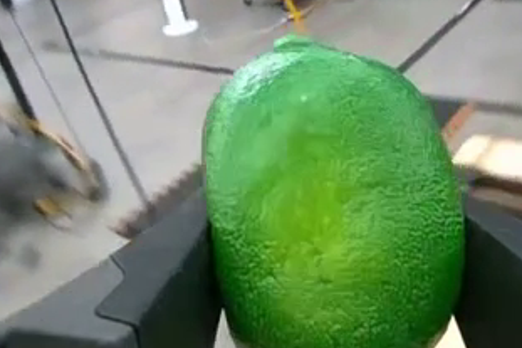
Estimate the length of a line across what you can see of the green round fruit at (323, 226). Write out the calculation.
Actual size ≈ 4.0 cm
Opposite edges: (211, 240), (460, 210)
Apparent size = √((460 − 211)² + (240 − 210)²) = 251 px
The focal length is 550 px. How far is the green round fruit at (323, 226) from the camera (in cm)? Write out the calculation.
Distance from the camera = focal length × actual size / apparent size = 550 × 4.0 / 251 = 8.8 cm
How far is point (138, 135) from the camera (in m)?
3.016
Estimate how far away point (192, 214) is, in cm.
9.0
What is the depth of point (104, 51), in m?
4.395
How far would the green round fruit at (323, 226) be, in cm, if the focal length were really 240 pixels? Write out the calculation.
Distance from the camera = focal length × actual size / apparent size = 240 × 4.0 / 251 = 3.8 cm
